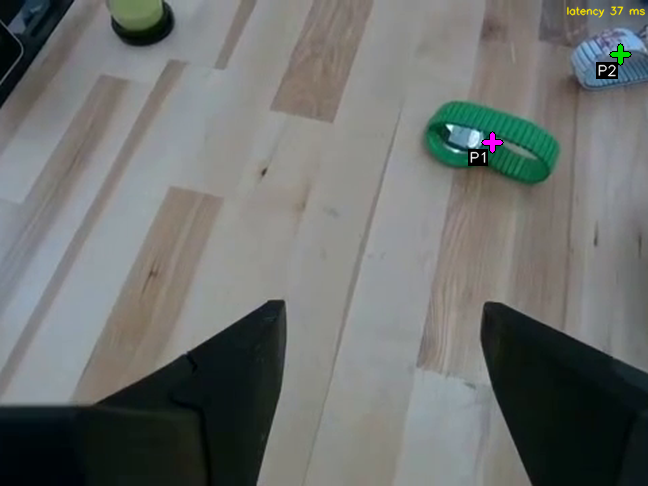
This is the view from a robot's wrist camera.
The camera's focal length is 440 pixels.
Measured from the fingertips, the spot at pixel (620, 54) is 285 mm away.
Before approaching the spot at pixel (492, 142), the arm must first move 86 mm right and 18 mm up.
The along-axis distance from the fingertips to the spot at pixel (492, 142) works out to 195 mm.
